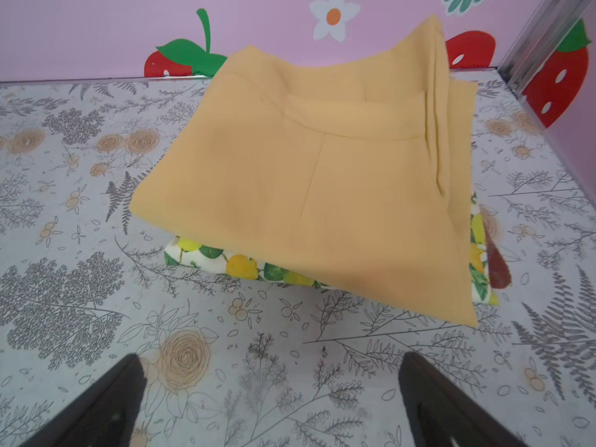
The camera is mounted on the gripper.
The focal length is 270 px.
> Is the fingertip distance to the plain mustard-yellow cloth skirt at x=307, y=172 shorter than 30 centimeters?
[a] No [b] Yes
[b]
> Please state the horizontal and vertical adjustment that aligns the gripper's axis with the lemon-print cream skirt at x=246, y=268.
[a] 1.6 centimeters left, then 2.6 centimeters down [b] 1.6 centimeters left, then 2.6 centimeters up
[a]
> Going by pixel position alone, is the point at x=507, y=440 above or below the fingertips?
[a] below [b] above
[a]
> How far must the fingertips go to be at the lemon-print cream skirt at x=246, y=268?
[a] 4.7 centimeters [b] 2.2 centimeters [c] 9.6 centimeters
[c]
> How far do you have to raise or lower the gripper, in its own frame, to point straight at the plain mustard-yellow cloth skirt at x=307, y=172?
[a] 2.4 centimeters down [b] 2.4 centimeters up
[b]
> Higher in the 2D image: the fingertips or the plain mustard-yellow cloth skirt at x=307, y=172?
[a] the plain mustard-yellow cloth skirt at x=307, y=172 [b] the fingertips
[a]
